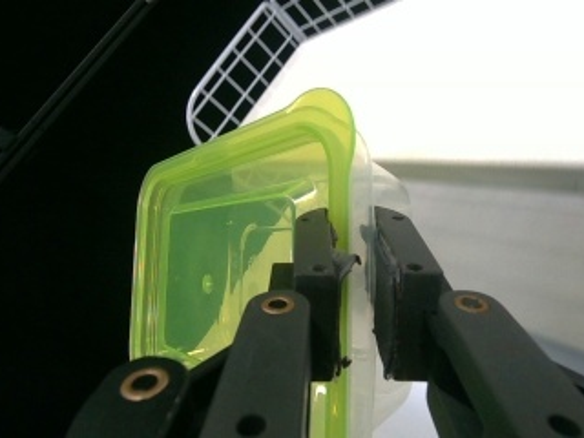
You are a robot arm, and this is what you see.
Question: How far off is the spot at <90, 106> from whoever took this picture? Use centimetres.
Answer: It's roughly 106 cm from the lens.

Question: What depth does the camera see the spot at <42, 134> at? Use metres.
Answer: Around 1.02 m.

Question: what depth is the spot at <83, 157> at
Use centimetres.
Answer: Approximately 108 cm.

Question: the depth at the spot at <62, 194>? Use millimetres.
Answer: 1068 mm.

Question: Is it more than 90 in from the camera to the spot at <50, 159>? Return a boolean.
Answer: False

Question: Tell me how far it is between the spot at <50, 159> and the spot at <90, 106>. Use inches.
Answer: Estimated: 7 in.

